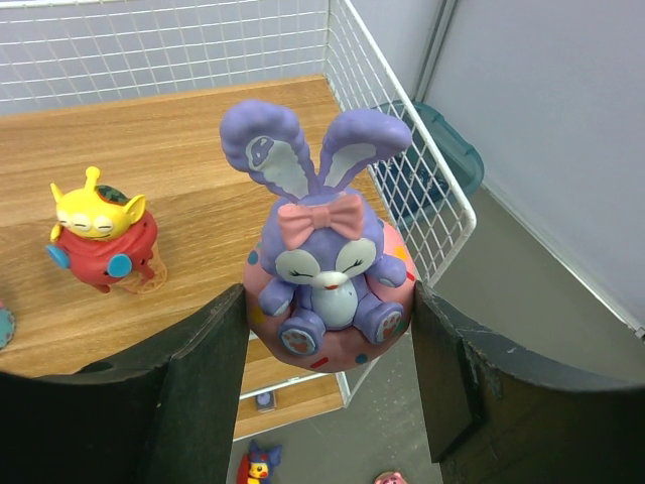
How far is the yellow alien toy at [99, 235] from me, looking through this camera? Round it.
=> 16 cm
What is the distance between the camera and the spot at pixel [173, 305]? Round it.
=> 20 cm
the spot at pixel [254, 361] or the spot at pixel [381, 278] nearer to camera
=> the spot at pixel [381, 278]
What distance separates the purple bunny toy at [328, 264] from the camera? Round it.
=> 11 cm
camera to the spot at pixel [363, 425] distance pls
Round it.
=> 56 cm
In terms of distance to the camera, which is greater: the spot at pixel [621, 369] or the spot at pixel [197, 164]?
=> the spot at pixel [621, 369]
